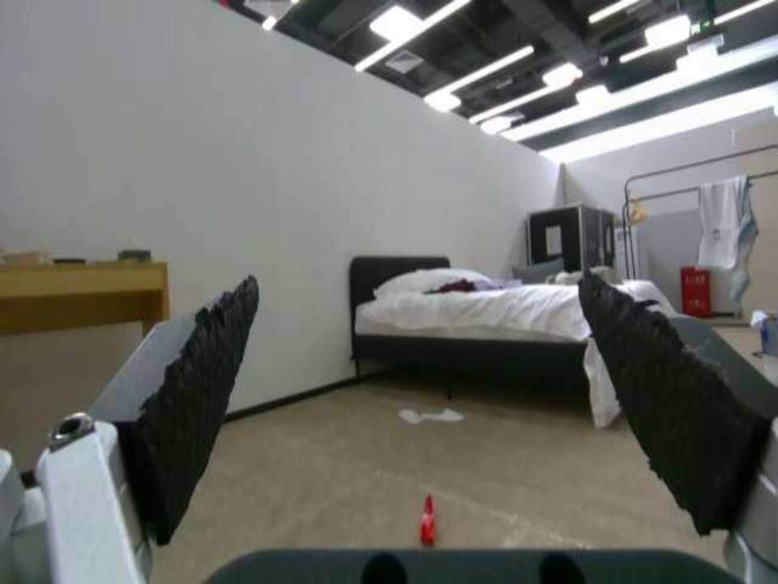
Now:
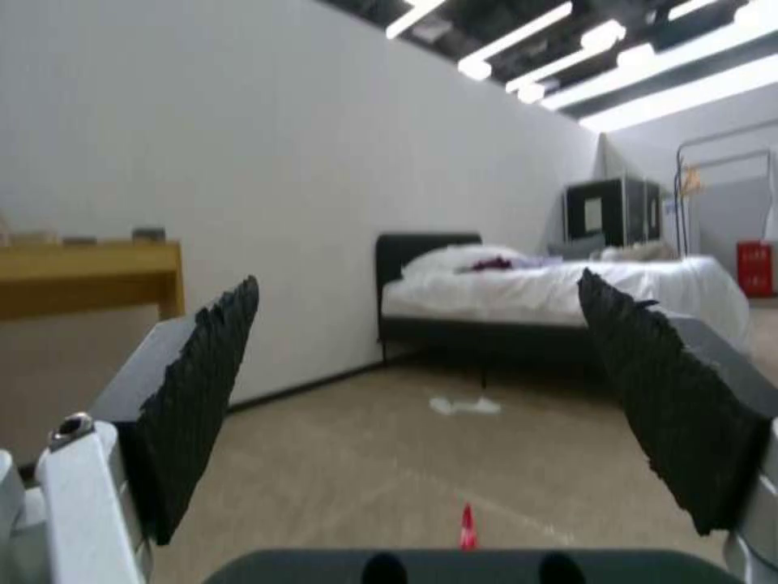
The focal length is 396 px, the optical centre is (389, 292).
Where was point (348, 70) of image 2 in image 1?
[325, 104]
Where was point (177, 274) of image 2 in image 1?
[163, 293]
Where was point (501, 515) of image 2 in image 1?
[458, 504]
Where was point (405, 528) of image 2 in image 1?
[375, 517]
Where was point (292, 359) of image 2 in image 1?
[269, 375]
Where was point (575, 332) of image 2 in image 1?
[529, 347]
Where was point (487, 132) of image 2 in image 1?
[455, 162]
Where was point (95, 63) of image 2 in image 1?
[85, 94]
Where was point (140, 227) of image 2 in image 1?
[127, 249]
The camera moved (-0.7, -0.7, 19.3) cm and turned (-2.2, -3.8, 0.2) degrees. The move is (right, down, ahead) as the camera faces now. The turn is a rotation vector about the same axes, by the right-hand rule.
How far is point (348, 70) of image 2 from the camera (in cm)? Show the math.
In image 1: (325, 104)
Lens distortion: small, but non-square pixels can throw off triangulation
Depth ~ 308.5 cm
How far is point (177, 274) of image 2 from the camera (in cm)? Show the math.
In image 1: (163, 293)
Lens distortion: small
With the camera's turn undone = (163, 293) rotated by (2.2, 3.8, -0.2) degrees = (196, 279)
Shift in x = 196 - 177 = 19 px
Pixels from centre = 196 - 389 = -193 px
Depth = (focal length * move right - pixels from centre * move ahead) / shift = (396 * (-0.7) - (-193) * 19.3) / 19 = (-277.2 - (-3724.9)) / 19 = 3447.7 / 19 = 181.5 cm
